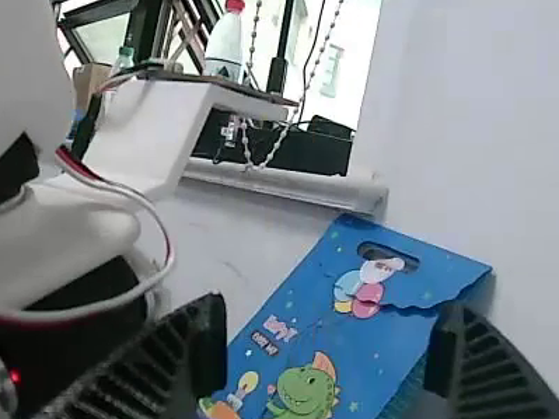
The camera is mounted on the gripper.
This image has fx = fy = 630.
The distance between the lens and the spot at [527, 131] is 516 mm.
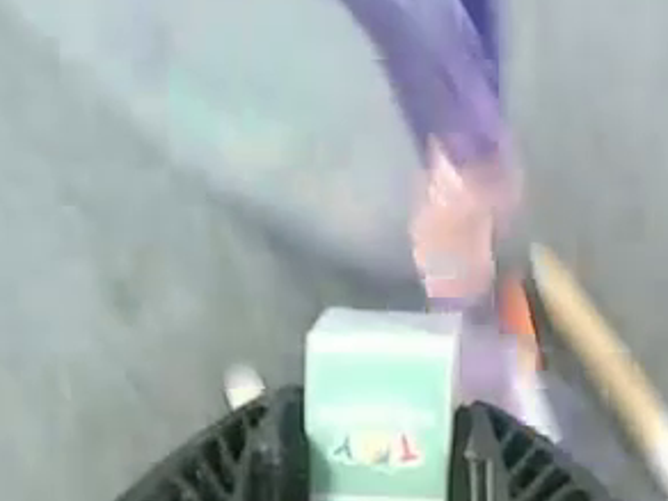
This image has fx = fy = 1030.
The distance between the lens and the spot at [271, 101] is 380 mm.
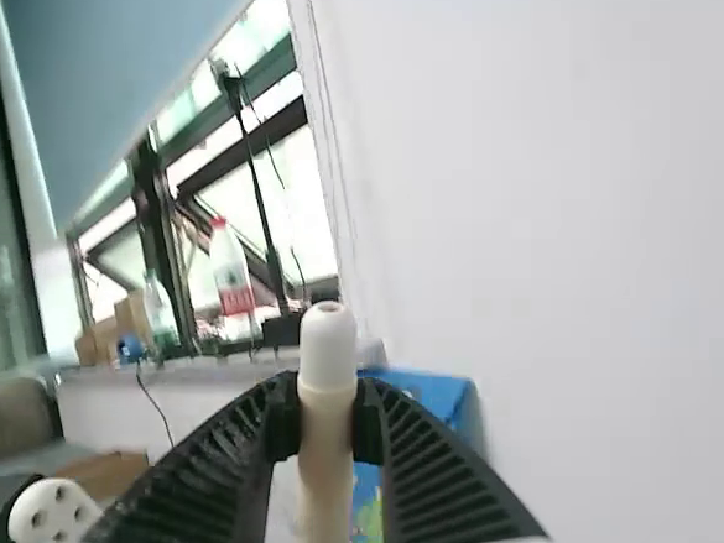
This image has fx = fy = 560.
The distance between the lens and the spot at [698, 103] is 432 mm.
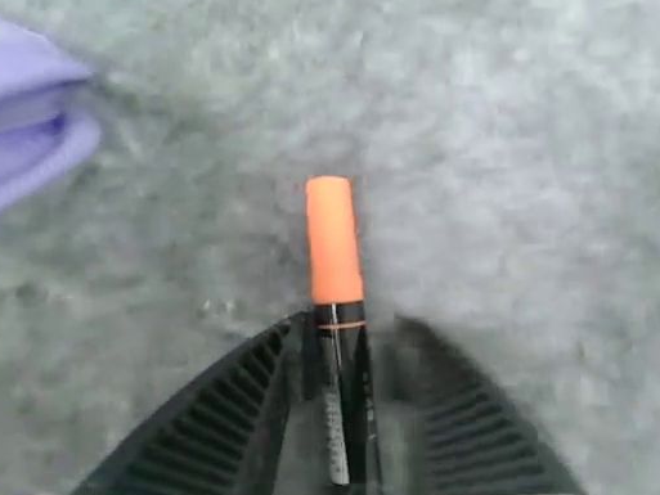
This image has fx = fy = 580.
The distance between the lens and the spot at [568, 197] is 122 mm.
